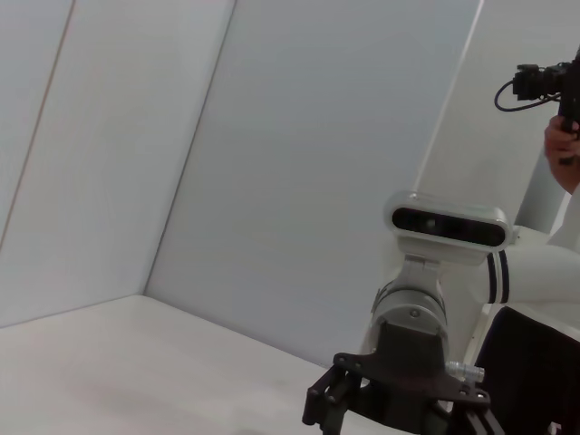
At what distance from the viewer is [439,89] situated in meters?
0.86

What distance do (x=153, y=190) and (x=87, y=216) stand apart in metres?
0.16

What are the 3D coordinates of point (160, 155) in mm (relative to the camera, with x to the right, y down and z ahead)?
(-200, -105, 896)

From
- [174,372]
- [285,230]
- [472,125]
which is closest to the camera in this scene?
[174,372]

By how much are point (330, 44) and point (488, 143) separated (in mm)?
986

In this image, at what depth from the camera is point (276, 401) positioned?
72.9cm

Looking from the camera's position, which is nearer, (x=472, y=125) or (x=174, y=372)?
(x=174, y=372)

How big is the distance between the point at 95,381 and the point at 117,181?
0.30 meters

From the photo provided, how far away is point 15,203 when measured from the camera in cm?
62.9

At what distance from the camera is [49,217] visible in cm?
69.2

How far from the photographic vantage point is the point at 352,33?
89.4 centimetres

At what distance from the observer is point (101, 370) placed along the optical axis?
0.65 meters

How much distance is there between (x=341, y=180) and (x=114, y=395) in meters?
0.48

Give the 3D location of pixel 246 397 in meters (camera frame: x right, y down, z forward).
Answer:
(-0.048, 0.226, 0.706)

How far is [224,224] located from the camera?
0.96 meters

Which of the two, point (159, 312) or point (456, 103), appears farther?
point (456, 103)

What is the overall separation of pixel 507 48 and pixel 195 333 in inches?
54.16

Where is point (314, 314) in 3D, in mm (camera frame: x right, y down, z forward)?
(52, 159, 926)

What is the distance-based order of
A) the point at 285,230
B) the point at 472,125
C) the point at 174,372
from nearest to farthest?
the point at 174,372 → the point at 285,230 → the point at 472,125

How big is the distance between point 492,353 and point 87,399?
83.0 cm

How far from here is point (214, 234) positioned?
96.4 centimetres

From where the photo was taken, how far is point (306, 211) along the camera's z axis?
3.018 ft

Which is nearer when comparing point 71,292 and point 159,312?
point 71,292
